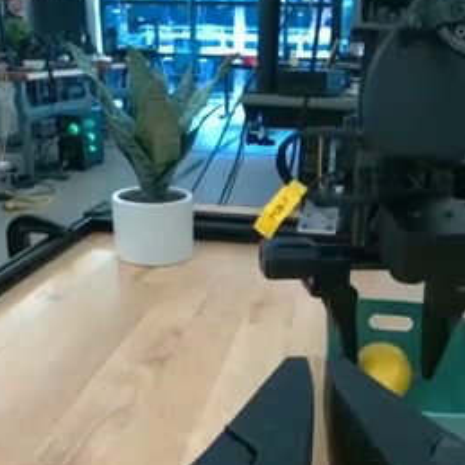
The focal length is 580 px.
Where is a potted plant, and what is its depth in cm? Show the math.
Location: (153, 131)
Endpoints: (138, 264), (152, 69)
Size in pixels = √((152 - 138)² + (264 - 69)²) = 196 px
Real size ≈ 21.4 cm
Distance = focal length · real size / size in pixels = 580 · 21.4 / 196 = 63.3 cm
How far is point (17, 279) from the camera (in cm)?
61.8
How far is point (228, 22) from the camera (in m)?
4.072
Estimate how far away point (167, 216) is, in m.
0.661
